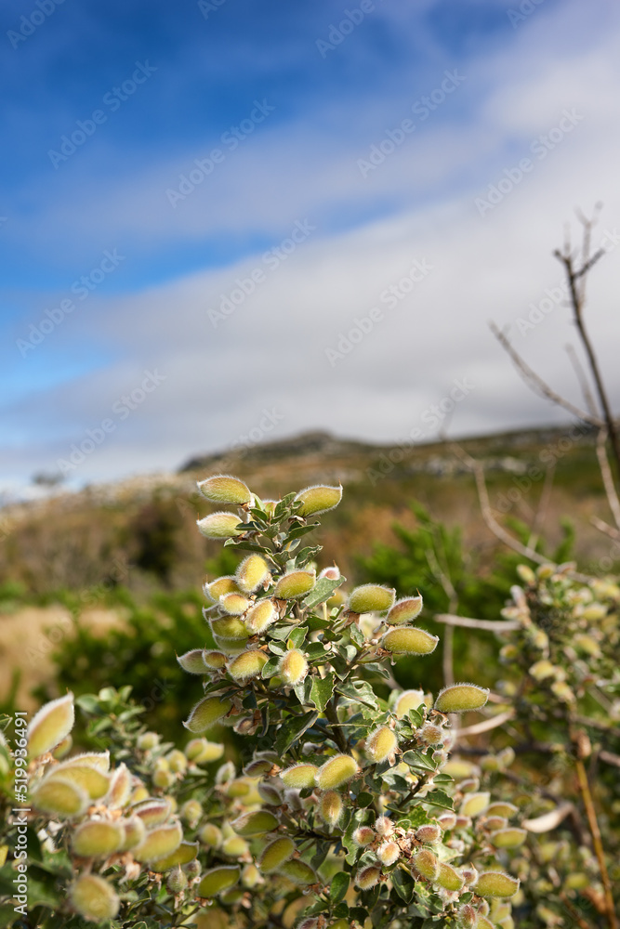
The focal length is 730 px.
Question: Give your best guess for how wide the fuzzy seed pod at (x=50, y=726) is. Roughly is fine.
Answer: 1 centimetre

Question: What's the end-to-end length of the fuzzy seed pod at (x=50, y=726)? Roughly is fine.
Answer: 2 centimetres

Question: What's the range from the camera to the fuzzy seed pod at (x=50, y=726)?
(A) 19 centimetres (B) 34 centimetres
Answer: A

